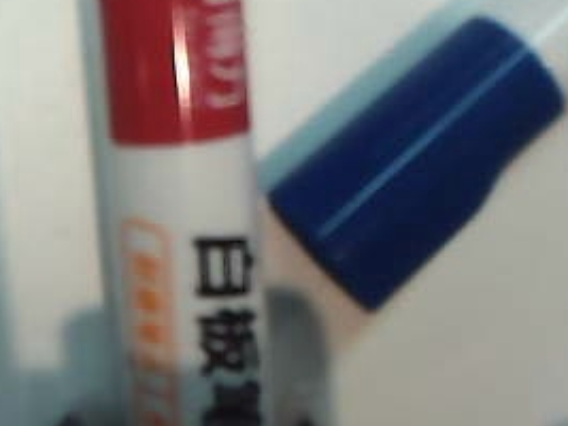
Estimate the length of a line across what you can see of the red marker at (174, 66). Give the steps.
Actual size ~ 1.2 cm
Opposite edges: (107, 71), (243, 61)
Apparent size = sqrt((243 - 107)**2 + (71 - 61)**2) = 136 px
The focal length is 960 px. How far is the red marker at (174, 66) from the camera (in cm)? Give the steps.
Depth = focal length * actual size / apparent size = 960 * 1.2 / 136 = 8.5 cm
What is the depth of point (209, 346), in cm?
8.6
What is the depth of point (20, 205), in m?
0.094
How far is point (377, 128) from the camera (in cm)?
9.3
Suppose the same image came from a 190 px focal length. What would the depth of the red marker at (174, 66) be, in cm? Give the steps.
Depth = focal length * actual size / apparent size = 190 * 1.2 / 136 = 1.7 cm
